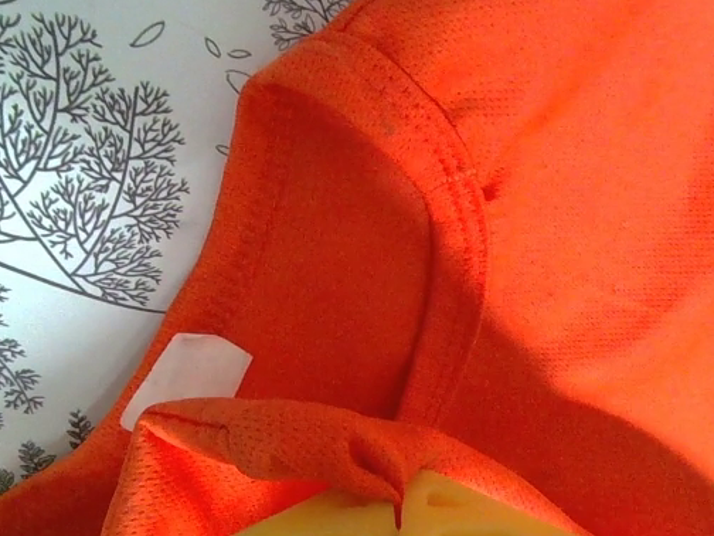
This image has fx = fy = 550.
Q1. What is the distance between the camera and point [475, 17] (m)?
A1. I'd estimate 0.117 metres.

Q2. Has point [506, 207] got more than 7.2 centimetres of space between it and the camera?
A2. yes

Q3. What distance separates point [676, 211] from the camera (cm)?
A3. Estimated at 15.3 centimetres.

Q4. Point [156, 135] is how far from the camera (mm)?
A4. 115 millimetres, roughly.

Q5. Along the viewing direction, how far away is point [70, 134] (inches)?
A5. About 4.3 inches from the camera.

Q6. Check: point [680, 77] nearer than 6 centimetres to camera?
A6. no

